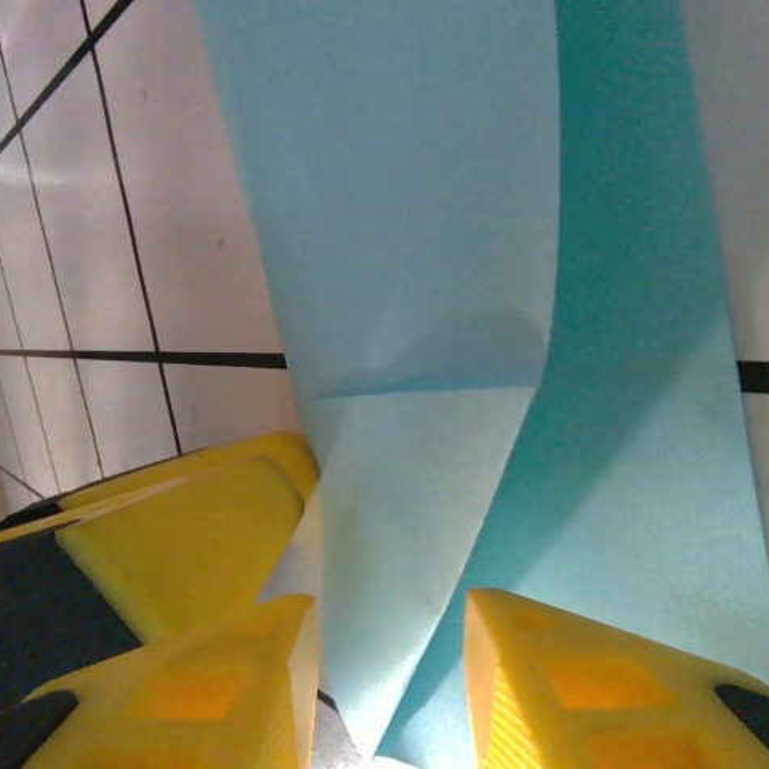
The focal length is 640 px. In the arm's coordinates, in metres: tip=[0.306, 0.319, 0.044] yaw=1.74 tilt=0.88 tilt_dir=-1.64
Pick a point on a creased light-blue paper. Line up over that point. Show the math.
Creased light-blue paper: pixel (394, 124)
Spot straight below the gripper: (518, 551)
Gap right in the picture ≈ -0.027 m
Gap up in the picture ≈ 0.074 m
Picture right, in the arm's axes = (cos(yaw), sin(yaw)) = (cos(1.74), sin(1.74)) = (-0.168, 0.986)
Picture up, in the arm's axes = (-sin(yaw), cos(yaw)) = (-0.986, -0.168)
Move = gap right * picture right + gap up * picture up = -0.027 * (-0.168, 0.986) + 0.074 * (-0.986, -0.168) = (-0.068, -0.039) m
Goal = tip + move = (0.306, 0.319) + (-0.068, -0.039) = (0.238, 0.280) m
Length of the move = sqrt((-0.068)^2 + (-0.039)^2) = 0.078 m
Lined up to begin with (within 0.02 m)? 0.078 >= 0.02, so no
